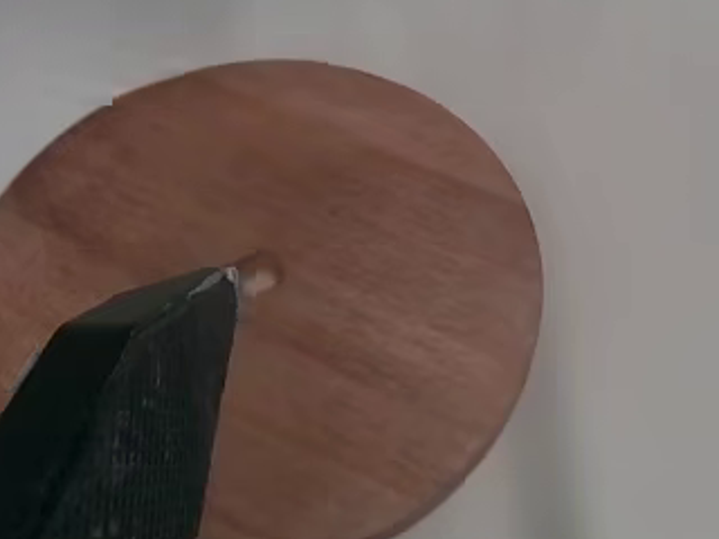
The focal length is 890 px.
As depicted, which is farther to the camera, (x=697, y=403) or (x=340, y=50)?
(x=340, y=50)

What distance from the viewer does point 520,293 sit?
21.4cm

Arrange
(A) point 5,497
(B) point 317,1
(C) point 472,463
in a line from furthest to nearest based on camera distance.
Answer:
(B) point 317,1 > (C) point 472,463 > (A) point 5,497

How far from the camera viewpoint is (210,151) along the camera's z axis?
9.58 inches

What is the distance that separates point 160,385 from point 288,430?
126 millimetres

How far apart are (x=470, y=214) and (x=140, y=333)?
15.6 cm

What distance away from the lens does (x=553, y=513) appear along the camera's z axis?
0.644 feet

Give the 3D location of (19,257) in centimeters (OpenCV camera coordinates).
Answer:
(-8.4, -0.3, 23.1)

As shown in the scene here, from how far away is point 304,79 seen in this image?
0.255 metres

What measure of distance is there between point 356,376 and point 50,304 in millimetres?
77

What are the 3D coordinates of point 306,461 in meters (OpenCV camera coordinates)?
(-0.011, 0.041, 0.198)

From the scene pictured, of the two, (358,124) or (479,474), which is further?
(358,124)

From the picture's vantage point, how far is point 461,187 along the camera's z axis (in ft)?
0.756

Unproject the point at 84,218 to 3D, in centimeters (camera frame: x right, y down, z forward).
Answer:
(-6.9, -1.3, 23.6)

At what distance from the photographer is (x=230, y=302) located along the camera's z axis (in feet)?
0.325

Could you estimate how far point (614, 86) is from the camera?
10.09 inches

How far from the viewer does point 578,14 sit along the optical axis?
273 mm

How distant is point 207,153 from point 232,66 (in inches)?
1.28

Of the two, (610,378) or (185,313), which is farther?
(610,378)

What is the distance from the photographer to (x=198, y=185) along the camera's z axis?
0.780ft

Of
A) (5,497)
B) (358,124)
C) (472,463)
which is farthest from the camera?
(358,124)

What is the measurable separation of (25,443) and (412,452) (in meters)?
0.135

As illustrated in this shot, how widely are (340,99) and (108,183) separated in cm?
6.5
